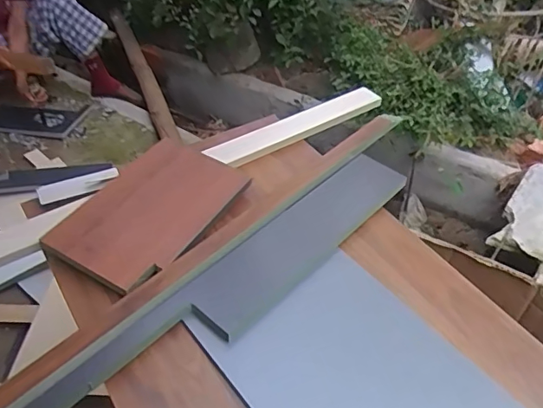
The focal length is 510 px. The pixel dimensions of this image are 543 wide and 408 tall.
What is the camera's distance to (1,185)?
5.290 feet

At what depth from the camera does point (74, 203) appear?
741mm

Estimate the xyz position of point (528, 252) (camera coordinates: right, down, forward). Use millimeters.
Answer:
(737, 139, 1454)

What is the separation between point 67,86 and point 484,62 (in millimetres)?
1702

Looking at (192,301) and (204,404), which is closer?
(204,404)

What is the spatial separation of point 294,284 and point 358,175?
9.35 inches

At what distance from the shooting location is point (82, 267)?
64.9cm

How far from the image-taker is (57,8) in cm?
187.9

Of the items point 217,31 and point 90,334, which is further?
point 217,31

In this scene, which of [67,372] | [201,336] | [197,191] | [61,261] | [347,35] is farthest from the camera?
[347,35]

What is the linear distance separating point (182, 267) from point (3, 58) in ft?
4.743

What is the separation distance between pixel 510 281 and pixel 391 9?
6.431ft

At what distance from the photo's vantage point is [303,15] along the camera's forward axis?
2.146 meters

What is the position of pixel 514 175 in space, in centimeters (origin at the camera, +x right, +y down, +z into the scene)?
(84.2, -9.9, 175.5)

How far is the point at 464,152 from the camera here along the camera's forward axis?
180.4cm

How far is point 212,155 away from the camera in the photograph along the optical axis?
2.757 feet

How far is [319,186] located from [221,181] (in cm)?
15.3

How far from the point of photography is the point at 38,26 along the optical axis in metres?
1.918

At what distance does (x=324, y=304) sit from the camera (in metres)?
0.647

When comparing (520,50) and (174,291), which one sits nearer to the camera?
(174,291)

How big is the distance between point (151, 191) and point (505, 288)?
52.8 cm

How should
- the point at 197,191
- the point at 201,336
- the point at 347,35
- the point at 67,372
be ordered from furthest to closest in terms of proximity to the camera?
the point at 347,35, the point at 197,191, the point at 201,336, the point at 67,372

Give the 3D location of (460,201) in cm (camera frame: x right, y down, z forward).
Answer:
(69.0, -0.9, 185.4)
